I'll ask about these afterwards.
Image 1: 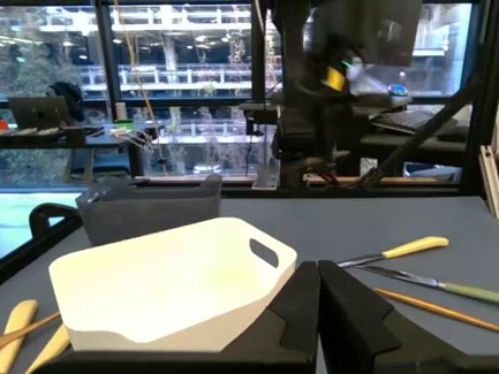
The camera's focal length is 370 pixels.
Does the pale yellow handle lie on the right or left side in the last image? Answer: left
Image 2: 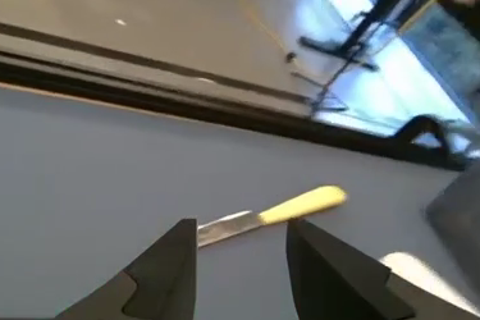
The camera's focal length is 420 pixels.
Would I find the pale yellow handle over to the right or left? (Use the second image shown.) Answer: right
